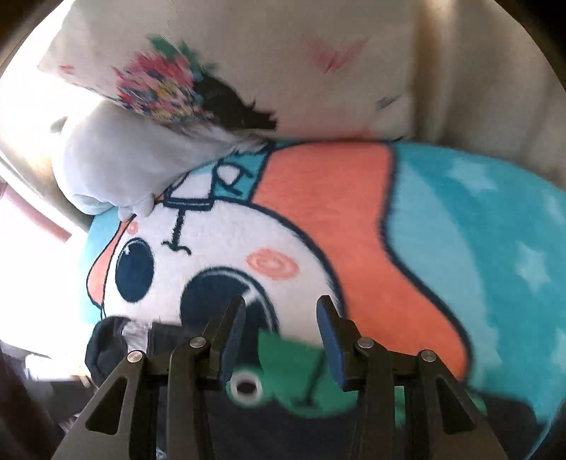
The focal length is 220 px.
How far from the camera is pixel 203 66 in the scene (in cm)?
9.9

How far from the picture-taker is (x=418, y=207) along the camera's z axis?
0.518 ft

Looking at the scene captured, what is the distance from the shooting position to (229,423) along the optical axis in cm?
12.5

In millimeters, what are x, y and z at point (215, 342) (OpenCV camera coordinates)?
(-26, 40, 78)

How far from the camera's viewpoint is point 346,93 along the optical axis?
12.7 centimetres

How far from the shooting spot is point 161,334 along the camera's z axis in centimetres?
16.5

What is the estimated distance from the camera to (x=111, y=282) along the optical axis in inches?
9.95

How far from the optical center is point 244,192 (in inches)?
8.72

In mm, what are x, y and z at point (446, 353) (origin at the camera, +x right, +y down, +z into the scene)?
(124, 83, 112)

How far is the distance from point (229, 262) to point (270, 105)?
0.140 m

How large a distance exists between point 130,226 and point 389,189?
1.156 feet

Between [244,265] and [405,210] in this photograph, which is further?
[244,265]

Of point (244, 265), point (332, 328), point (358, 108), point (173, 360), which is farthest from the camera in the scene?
point (244, 265)

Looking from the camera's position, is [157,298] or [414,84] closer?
[414,84]

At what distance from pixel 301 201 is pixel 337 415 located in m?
0.179

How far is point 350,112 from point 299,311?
0.542 ft

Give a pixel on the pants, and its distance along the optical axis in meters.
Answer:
(268, 417), 0.123 meters

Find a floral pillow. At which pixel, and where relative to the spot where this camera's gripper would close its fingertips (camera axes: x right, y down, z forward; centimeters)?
(169, 88), offset (-8.5, -15.4, -0.9)

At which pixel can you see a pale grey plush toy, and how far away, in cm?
[117,166], 21.3 cm

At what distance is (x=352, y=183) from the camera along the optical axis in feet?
0.607
